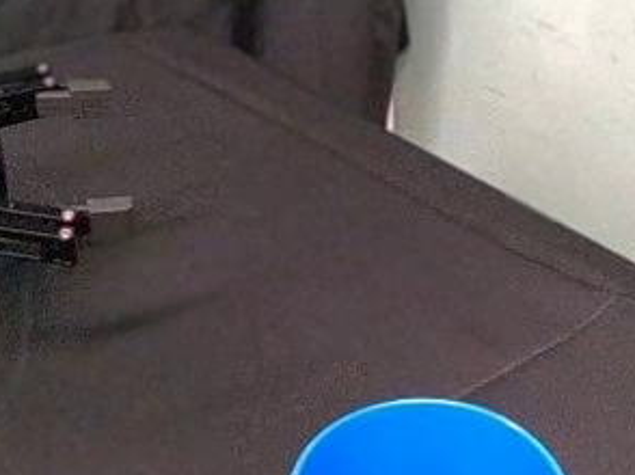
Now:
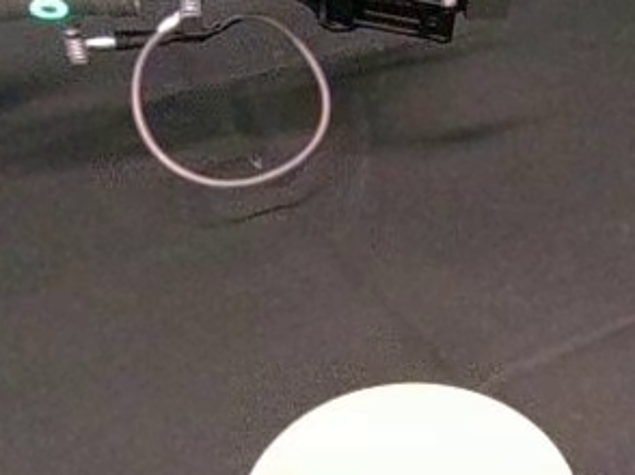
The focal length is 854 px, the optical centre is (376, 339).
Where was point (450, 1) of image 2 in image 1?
[67, 233]
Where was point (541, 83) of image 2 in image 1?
[205, 264]
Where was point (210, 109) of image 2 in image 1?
out of view
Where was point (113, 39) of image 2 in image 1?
out of view
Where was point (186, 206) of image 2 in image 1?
out of view
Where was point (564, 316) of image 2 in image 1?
out of view
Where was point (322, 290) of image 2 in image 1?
out of view
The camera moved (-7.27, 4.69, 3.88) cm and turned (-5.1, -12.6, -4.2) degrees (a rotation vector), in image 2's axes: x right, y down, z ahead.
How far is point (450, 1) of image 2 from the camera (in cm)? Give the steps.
Match in image 1: (67, 233)
Lens distortion: small
With the camera's turn undone = (67, 233) rotated by (5.1, 12.6, 4.2) degrees = (274, 147)
Disparity in x = 274 − 450 = -176 px
Pixels from centre = 274 − 376 = -102 px
Depth = (focal length × move right − pixels from centre × move ahead) ÷ disparity = (854 × (-7.27) − (-102) × 3.88) ÷ (-176) = (-6208.58 − (-395.76)) ÷ (-176) = -5812.82 ÷ (-176) = 33.0 cm
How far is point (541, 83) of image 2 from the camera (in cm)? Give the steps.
Match in image 1: (205, 264)
Lens distortion: small
With the camera's turn undone = (205, 264) rotated by (5.1, 12.6, 4.2) degrees = (403, 183)
Disparity in x = 403 − 541 = -138 px
Pixels from centre = 403 − 376 = 27 px
Depth = (focal length × move right − pixels from centre × move ahead) ÷ disparity = (854 × (-7.27) − 27 × 3.88) ÷ (-138) = (-6208.58 − 104.76) ÷ (-138) = -6313.34 ÷ (-138) = 45.7 cm
